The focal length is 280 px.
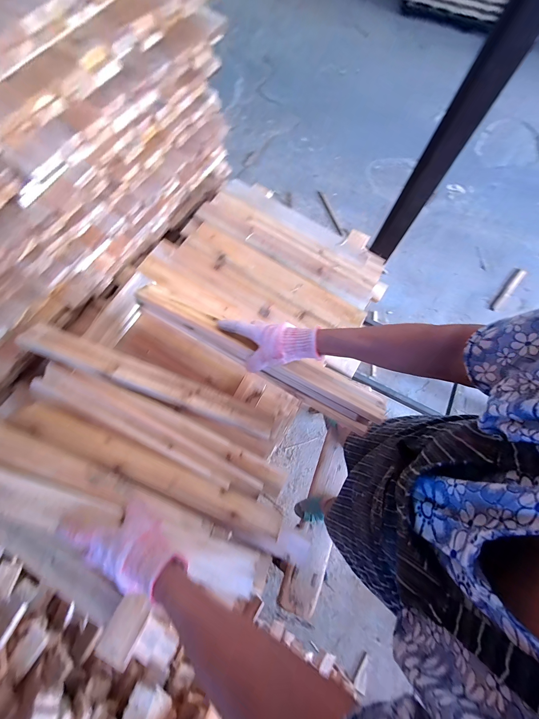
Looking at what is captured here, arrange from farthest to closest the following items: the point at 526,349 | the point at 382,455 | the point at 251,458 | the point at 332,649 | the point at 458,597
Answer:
the point at 332,649
the point at 382,455
the point at 251,458
the point at 526,349
the point at 458,597

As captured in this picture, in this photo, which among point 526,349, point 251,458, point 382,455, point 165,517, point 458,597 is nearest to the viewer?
point 458,597

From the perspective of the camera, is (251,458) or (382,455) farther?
(382,455)

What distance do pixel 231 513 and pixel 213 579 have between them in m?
0.087

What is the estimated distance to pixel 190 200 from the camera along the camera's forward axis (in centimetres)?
75.0

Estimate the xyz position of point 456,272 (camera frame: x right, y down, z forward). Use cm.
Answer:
(142.7, -66.0, 216.0)

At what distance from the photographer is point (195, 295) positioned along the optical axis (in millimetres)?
680

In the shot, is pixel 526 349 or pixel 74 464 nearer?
pixel 526 349

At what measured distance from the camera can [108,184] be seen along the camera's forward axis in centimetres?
53.0

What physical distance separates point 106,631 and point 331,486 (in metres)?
0.936

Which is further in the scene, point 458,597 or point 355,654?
point 355,654

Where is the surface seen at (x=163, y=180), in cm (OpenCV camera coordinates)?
(-24.1, -40.9, 64.7)

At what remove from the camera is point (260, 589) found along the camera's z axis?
1.398 ft

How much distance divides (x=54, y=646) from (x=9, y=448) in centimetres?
69.9

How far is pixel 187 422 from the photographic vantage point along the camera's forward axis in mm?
531

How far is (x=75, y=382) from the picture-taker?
0.545 m

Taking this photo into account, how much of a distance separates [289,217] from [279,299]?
0.238 meters

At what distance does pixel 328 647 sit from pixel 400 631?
150.5 cm

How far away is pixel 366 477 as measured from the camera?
2.046 feet

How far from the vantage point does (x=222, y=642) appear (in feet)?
0.968

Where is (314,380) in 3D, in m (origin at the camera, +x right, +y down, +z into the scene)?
(0.077, 0.036, 0.485)

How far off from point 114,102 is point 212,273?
0.334 m

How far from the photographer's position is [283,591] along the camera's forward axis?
110.1 centimetres
